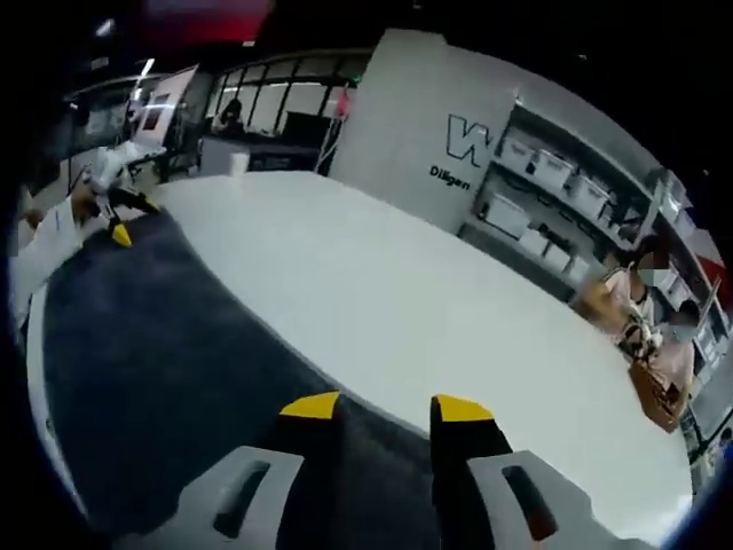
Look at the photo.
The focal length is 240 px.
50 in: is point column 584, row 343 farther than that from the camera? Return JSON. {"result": false}
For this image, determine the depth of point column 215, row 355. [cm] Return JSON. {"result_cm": 19.8}
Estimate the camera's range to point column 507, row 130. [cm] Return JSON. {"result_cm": 181.3}
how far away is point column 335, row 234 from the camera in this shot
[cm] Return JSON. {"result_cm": 53.4}
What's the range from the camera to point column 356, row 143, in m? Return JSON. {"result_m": 2.516}
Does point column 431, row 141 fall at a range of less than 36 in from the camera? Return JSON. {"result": false}
